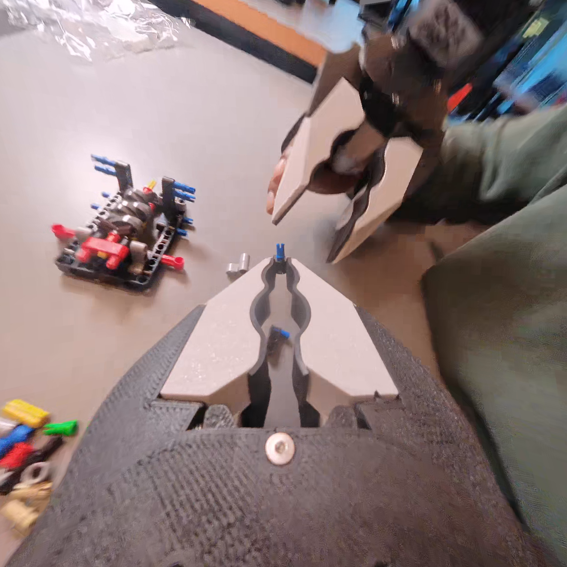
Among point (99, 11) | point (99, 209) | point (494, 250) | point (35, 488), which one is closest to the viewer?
point (35, 488)

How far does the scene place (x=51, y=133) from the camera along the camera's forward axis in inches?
8.61

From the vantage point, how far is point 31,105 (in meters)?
0.228

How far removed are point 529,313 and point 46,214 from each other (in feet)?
1.241

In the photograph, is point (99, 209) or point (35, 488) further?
point (99, 209)

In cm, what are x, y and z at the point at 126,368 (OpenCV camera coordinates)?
(-9.4, 5.1, 14.3)

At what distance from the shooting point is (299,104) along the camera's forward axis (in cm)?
45.1

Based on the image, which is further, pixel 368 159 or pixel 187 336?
pixel 368 159

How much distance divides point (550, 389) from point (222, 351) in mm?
225

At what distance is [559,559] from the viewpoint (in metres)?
0.138

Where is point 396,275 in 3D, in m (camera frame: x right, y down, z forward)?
(0.131, -0.009, 0.280)

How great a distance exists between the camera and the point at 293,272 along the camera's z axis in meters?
0.120

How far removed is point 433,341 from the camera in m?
0.244

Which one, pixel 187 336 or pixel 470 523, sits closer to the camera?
pixel 470 523

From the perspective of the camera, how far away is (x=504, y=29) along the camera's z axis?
68.4 cm

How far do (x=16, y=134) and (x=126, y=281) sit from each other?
181 millimetres

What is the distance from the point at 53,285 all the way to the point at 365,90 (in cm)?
24.0

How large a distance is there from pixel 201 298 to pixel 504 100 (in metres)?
4.405

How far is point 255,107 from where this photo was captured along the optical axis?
0.384m

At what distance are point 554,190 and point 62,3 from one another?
0.631 metres

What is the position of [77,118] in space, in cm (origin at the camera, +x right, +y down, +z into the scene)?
(-20.5, -16.4, 23.9)

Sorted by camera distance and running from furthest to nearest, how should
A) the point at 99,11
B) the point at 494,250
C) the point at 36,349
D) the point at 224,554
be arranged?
the point at 99,11, the point at 494,250, the point at 36,349, the point at 224,554

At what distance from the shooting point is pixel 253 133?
1.113 ft
